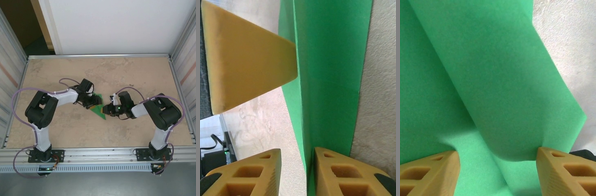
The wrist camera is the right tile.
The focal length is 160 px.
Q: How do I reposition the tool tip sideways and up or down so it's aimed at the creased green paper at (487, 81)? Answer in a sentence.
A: That's 0.4 cm to the left and 4.6 cm up.
